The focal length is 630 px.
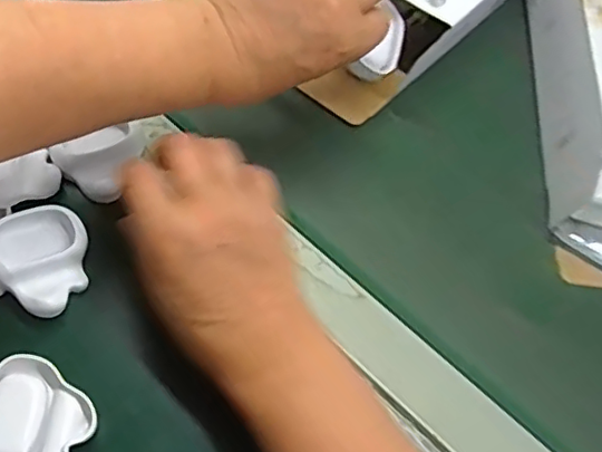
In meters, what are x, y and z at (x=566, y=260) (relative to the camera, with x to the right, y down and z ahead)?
(0.151, 0.021, 0.421)

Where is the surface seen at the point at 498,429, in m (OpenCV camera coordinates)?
(0.100, 0.108, 0.363)

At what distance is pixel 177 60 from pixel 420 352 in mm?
209

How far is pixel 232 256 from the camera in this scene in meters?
0.308

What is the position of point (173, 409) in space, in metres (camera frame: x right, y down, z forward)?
(-0.070, 0.100, 0.336)

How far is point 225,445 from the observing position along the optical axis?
0.327 meters

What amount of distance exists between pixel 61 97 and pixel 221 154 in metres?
0.086

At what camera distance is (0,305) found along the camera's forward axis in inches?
13.63

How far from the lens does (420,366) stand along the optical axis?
1.227 feet

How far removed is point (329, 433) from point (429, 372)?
0.102 metres

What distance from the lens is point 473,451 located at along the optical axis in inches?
14.06

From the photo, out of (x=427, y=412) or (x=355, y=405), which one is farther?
(x=427, y=412)

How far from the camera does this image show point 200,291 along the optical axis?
0.303 m

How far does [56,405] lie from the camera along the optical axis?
32.1 cm

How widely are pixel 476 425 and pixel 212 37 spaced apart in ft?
0.816

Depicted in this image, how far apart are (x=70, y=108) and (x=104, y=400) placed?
158 mm

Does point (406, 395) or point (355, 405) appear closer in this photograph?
point (355, 405)

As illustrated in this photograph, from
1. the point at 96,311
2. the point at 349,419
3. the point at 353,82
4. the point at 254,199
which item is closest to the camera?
the point at 349,419

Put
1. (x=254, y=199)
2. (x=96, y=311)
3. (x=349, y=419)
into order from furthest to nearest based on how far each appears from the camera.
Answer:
1. (x=96, y=311)
2. (x=254, y=199)
3. (x=349, y=419)

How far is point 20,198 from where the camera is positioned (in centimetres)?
36.6

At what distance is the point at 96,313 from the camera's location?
1.174 ft

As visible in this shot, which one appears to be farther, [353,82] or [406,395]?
[353,82]
